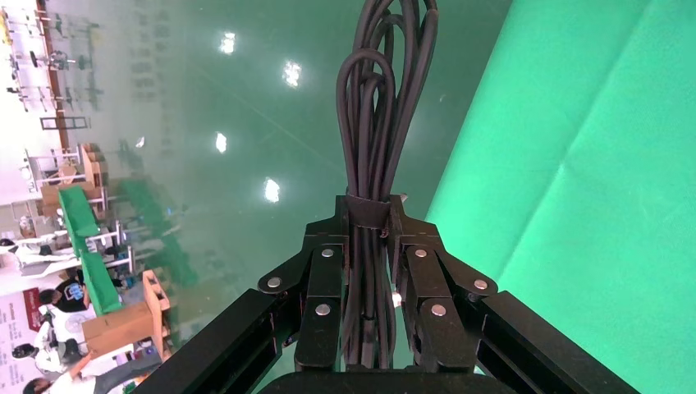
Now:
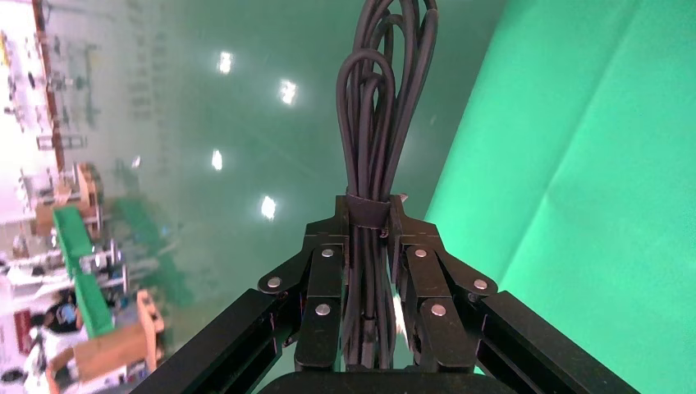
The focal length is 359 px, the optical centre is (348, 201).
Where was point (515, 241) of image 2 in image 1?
[522, 225]
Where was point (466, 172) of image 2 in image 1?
[474, 155]
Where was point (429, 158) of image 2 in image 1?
[437, 140]
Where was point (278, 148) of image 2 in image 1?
[283, 130]
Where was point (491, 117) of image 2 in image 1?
[501, 99]
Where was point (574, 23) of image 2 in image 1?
out of view
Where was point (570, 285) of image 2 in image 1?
[575, 269]
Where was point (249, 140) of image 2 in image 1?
[254, 122]
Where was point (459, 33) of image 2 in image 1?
[470, 12]
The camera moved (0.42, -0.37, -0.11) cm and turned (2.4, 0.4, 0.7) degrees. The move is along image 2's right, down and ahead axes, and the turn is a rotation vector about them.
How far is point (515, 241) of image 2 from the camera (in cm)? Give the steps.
Match in image 1: (522, 225)
Lens distortion: small
Corrected for the turn = (522, 225) rotated by (-2.4, -0.4, -0.7) degrees = (520, 238)
Shift in x = 520 - 515 = 5 px, too small to triangulate
Depth by eye ≈ 38.9 cm
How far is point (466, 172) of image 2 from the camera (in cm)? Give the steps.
Match in image 1: (474, 155)
Lens distortion: small
Corrected for the turn = (474, 155) rotated by (-2.4, -0.4, -0.7) degrees = (470, 169)
Shift in x = 470 - 466 = 4 px, too small to triangulate
Depth by eye ≈ 41.4 cm
